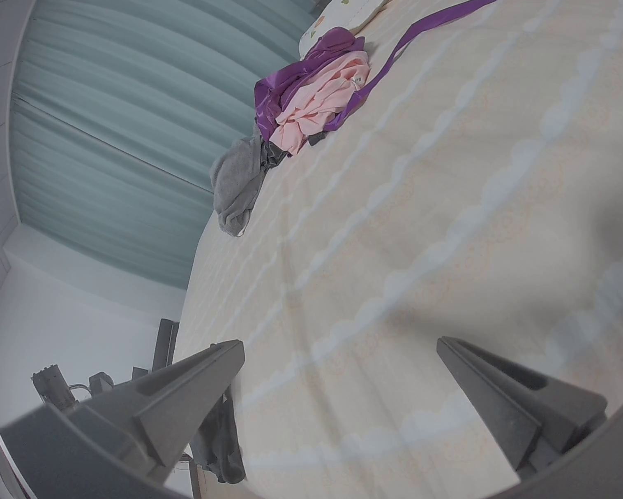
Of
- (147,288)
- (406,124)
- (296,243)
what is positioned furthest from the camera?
(147,288)

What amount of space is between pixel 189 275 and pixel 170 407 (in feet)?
9.341

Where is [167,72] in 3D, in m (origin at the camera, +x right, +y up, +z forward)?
(-1.006, 1.147, 1.003)

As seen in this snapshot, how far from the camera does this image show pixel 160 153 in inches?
55.43

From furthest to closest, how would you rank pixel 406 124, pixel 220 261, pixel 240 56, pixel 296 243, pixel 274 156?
pixel 240 56 > pixel 220 261 > pixel 274 156 > pixel 296 243 > pixel 406 124

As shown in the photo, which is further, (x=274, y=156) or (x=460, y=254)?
(x=274, y=156)

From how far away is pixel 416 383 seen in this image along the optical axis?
9.5 centimetres

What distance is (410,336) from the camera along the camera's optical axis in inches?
4.29

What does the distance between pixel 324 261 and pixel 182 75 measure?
1687 millimetres

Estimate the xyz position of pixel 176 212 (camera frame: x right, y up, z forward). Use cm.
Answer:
(-126.6, 33.2, 181.8)

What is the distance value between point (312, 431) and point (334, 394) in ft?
0.141

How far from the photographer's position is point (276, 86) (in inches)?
12.21

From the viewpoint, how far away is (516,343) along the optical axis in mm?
63

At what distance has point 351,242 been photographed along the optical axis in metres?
0.178

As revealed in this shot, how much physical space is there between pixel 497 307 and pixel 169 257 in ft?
8.955

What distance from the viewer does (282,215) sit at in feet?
1.071

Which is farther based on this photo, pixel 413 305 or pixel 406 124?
pixel 406 124

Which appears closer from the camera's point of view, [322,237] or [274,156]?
[322,237]

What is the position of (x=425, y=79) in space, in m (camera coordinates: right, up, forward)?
(0.110, 0.169, 0.155)

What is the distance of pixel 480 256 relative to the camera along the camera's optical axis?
0.089 metres

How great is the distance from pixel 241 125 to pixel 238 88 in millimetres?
268

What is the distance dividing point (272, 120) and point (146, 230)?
222.3cm

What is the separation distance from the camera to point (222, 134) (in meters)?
1.415
